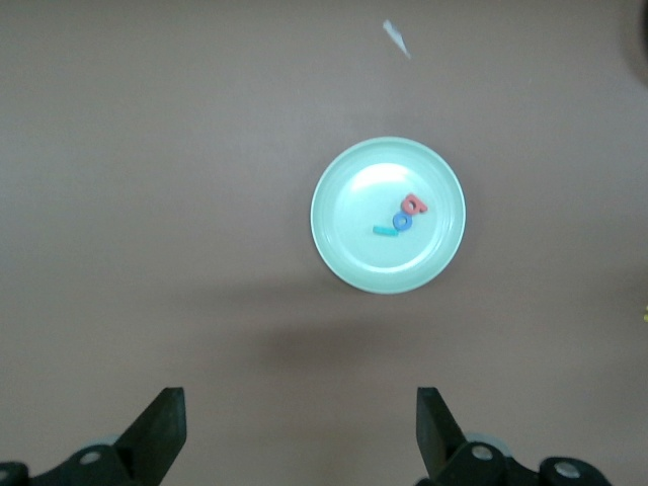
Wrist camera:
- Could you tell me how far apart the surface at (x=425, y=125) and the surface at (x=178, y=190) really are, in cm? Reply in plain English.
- From the surface at (x=425, y=125) to the surface at (x=178, y=190) it is 33.5 cm.
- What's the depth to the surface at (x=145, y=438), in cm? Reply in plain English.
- The photo places the surface at (x=145, y=438) at a depth of 11.7 cm.
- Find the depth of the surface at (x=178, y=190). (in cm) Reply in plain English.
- From the viewpoint of this photo, the surface at (x=178, y=190) is 51.5 cm away.
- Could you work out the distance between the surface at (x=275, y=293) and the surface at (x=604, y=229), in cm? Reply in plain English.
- Between the surface at (x=275, y=293) and the surface at (x=604, y=229), the distance is 45.8 cm.
